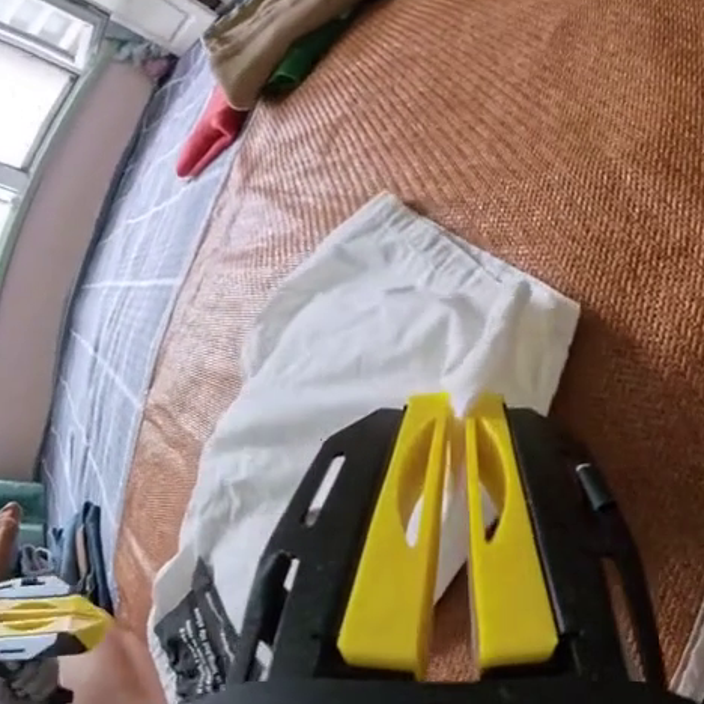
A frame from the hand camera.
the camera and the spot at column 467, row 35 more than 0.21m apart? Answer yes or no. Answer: Yes.
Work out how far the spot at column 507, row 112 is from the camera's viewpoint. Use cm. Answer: 24.0cm.
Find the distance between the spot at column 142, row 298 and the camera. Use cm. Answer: 72.9cm.
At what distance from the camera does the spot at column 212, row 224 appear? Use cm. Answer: 55.9cm.
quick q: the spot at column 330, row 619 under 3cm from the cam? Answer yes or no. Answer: No.
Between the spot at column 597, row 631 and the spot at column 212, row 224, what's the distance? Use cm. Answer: 59.7cm.
